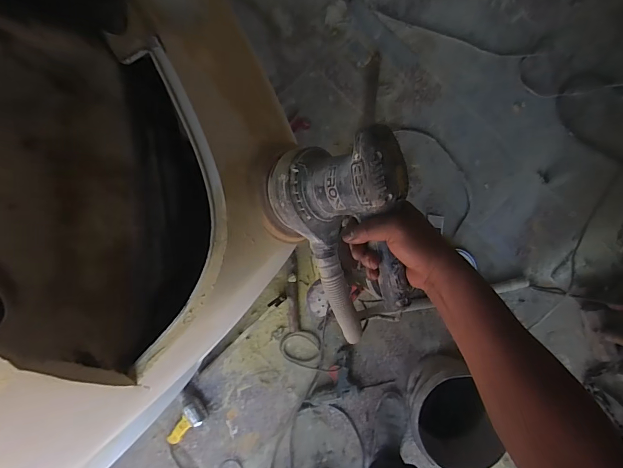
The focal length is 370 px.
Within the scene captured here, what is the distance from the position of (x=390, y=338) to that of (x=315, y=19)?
115.5cm

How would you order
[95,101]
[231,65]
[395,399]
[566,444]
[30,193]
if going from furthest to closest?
[395,399] → [231,65] → [95,101] → [30,193] → [566,444]

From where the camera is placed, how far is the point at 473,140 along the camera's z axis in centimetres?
123.0

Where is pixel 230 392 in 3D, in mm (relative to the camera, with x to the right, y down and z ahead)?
(-255, 514, 1237)

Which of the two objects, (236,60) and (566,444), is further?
(236,60)

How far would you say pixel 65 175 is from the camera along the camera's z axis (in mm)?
436

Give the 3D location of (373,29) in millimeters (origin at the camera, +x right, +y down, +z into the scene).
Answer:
(228, -737, 1317)

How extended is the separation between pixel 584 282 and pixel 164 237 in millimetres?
1266

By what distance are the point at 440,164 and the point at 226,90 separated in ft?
2.959

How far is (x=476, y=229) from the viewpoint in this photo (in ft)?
4.010

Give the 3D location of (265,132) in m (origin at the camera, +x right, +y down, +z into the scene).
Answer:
(-0.063, -0.144, 0.535)

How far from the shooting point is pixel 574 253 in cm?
115.6

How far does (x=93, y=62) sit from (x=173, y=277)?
273 millimetres

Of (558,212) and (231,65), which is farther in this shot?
(558,212)

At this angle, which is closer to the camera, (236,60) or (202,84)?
(202,84)

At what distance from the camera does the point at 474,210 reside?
120.9 cm

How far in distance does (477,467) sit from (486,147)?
3.169 feet

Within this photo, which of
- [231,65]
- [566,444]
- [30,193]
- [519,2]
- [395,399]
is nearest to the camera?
[566,444]

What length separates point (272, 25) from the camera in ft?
4.372

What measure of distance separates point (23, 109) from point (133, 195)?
5.24 inches

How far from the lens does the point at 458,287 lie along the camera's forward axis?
1.292 ft

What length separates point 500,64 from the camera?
50.45 inches

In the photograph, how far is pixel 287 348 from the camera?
4.029 ft
